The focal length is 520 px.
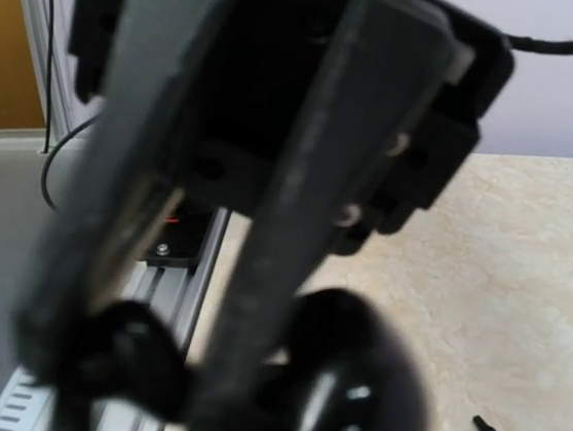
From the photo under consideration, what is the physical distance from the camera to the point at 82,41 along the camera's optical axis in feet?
0.393

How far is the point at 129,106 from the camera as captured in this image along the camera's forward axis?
63mm

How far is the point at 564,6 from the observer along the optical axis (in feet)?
2.057

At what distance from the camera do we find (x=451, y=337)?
1.335ft

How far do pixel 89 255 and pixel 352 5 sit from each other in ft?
0.205

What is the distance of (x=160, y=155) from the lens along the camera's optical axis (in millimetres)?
69

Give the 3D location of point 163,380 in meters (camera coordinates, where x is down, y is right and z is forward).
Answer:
(0.019, -0.014, 0.057)

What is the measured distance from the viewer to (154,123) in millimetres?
64

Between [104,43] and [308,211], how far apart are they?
8.5cm

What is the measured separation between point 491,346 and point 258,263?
1.275ft

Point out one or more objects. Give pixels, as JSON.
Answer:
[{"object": "glossy black charging case", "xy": [357, 376]}]

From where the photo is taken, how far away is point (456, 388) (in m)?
0.363

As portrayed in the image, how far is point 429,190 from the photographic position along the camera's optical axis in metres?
0.130

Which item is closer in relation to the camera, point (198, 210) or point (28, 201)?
point (198, 210)

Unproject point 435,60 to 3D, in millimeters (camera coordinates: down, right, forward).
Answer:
(-27, 26, 88)

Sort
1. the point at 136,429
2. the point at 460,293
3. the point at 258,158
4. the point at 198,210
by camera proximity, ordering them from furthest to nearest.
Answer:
the point at 198,210, the point at 460,293, the point at 136,429, the point at 258,158

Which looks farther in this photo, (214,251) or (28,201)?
(28,201)

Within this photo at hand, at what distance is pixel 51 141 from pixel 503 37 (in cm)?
74.7
